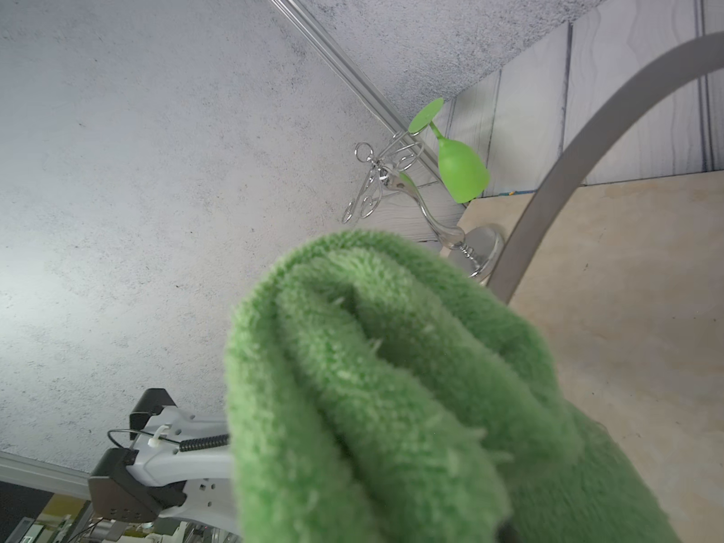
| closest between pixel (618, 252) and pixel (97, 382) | pixel (618, 252) |
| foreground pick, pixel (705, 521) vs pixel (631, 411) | pixel (705, 521) |
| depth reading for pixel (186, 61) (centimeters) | 61.7 |
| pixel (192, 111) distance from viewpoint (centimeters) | 62.9 |
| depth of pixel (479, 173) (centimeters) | 56.5 |
